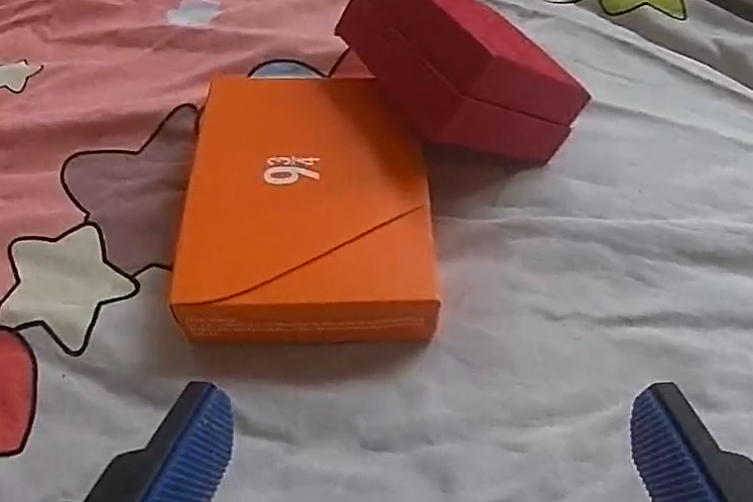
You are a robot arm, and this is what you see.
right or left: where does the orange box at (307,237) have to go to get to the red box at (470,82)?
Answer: right
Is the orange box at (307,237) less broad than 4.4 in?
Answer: yes
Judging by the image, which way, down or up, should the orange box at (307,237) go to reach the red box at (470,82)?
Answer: up
